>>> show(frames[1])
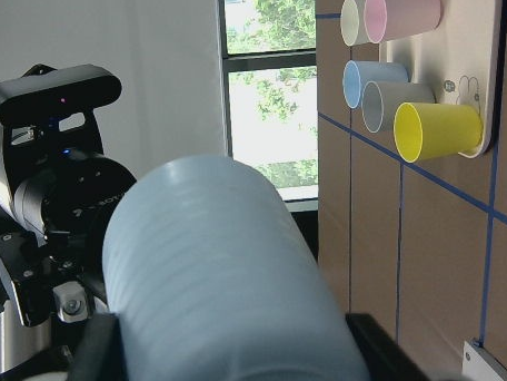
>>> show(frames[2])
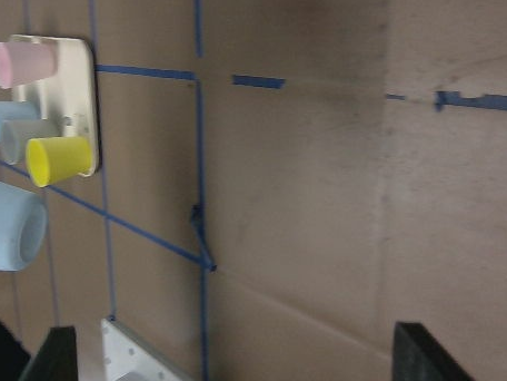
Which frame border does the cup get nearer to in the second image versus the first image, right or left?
left

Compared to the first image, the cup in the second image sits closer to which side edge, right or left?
left

